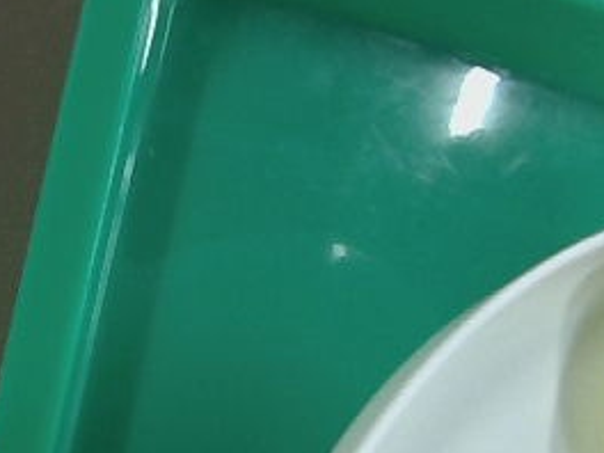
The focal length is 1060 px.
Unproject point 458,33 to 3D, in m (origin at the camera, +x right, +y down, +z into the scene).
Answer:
(0.039, -0.048, 0.277)

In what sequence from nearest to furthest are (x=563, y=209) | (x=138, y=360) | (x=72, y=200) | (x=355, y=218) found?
1. (x=72, y=200)
2. (x=138, y=360)
3. (x=355, y=218)
4. (x=563, y=209)

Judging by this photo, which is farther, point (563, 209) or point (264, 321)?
point (563, 209)

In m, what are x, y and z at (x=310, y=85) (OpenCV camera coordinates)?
(0.002, -0.035, 0.268)

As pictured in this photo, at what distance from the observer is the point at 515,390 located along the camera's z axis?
187mm

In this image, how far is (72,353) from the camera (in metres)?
0.211

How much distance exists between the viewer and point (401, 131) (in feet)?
0.912

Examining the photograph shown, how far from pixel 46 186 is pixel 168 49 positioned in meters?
0.058

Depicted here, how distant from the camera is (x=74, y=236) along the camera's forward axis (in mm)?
212

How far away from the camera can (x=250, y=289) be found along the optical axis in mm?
260

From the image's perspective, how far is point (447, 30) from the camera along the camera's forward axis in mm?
276

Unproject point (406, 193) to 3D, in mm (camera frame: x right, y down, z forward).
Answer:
(26, -8, 278)

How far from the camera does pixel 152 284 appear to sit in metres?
0.250

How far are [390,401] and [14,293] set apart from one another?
0.344 ft

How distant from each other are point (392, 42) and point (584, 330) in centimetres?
11.0

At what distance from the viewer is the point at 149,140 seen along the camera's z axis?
25.1cm

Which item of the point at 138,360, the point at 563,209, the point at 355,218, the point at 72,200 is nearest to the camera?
the point at 72,200

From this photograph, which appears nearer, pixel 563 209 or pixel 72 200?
pixel 72 200

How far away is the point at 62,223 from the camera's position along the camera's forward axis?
8.32 inches

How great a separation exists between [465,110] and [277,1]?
0.190 ft

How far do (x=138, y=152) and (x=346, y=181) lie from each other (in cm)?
5.4

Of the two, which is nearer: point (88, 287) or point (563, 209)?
point (88, 287)

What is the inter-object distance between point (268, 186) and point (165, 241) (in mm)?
30
